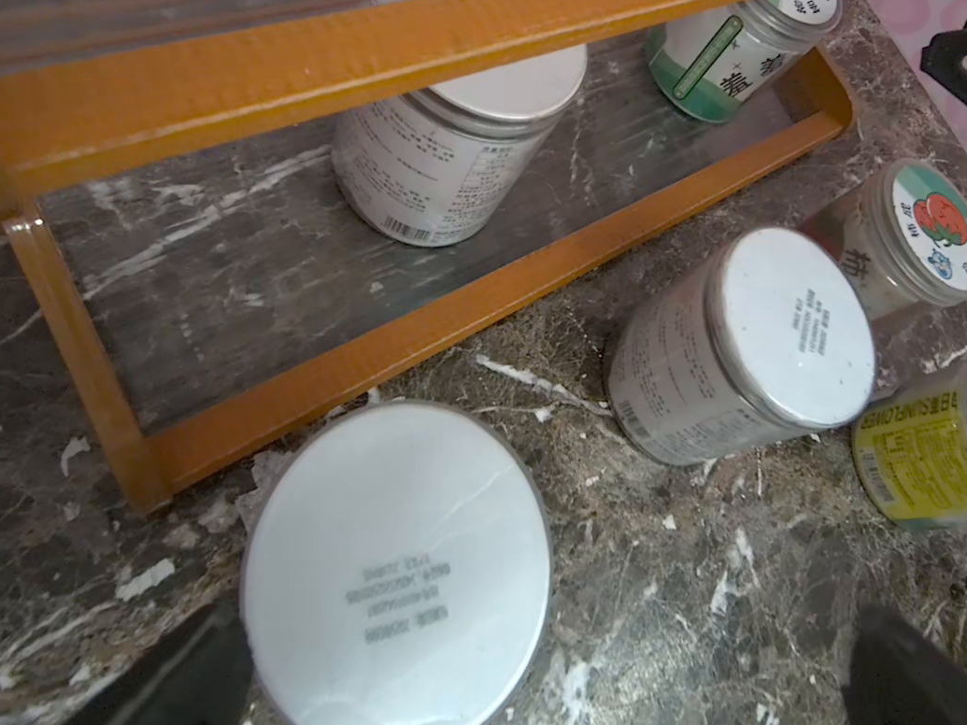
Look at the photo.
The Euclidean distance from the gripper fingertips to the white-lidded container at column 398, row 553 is nine centimetres.
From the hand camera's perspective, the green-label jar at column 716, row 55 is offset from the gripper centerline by three centimetres up.
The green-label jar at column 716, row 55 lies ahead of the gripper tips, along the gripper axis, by thirty-three centimetres.
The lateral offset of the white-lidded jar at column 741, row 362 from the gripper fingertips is eight centimetres to the right.
